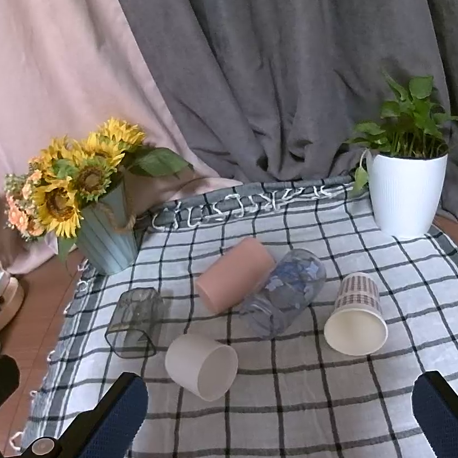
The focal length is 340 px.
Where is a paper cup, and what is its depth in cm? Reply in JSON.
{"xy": [356, 314], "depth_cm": 36.4}
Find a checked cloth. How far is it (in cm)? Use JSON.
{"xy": [302, 429], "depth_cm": 33.3}
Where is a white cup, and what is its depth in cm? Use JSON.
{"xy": [201, 365], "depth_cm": 33.8}
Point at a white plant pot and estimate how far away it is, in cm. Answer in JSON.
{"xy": [406, 199], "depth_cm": 50.8}
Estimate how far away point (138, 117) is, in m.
0.549
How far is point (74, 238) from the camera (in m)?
0.449
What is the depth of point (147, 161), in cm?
55.2
